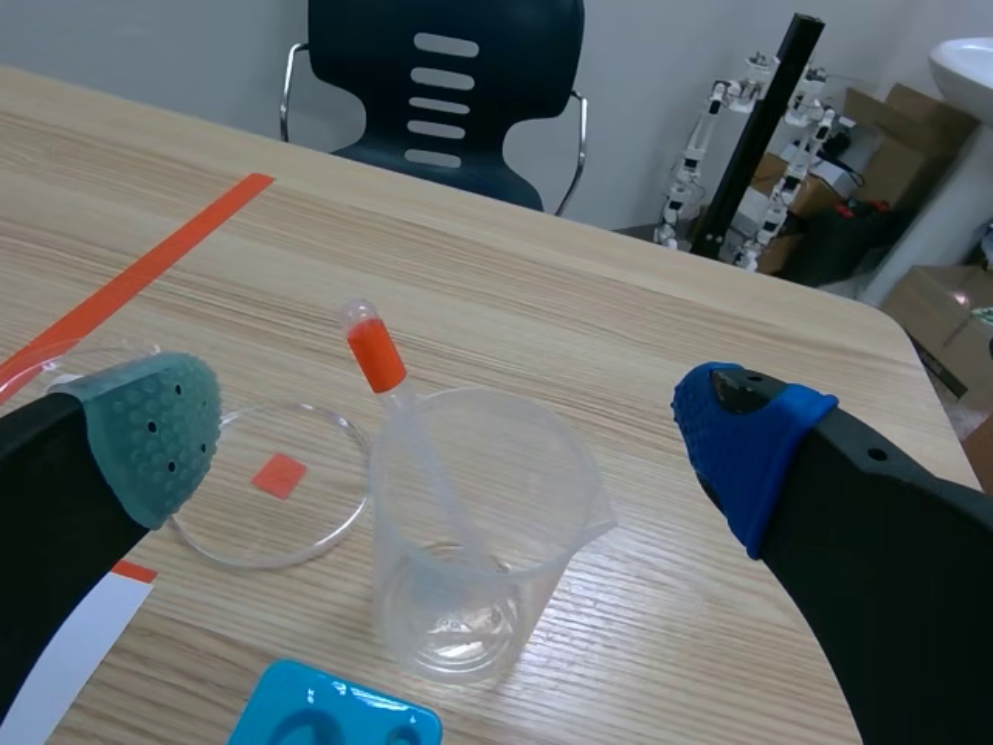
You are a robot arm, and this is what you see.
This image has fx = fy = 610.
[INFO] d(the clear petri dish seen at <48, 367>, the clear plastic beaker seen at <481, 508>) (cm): 23.4
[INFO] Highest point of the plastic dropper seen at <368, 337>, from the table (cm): 12.6
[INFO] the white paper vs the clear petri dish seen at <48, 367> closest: white paper
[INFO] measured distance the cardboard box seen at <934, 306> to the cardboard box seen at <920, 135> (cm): 54.8
